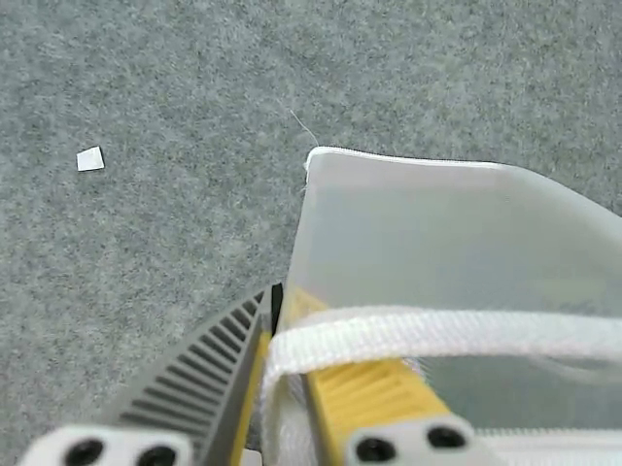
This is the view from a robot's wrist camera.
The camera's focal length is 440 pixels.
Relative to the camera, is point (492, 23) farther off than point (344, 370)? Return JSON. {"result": true}
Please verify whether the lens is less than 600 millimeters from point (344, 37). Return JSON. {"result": true}
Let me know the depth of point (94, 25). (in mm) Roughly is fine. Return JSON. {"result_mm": 256}
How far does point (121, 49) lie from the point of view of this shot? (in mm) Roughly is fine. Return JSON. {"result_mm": 259}
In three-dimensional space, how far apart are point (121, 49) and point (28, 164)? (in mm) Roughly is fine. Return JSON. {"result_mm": 86}
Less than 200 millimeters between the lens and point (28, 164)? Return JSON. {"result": false}
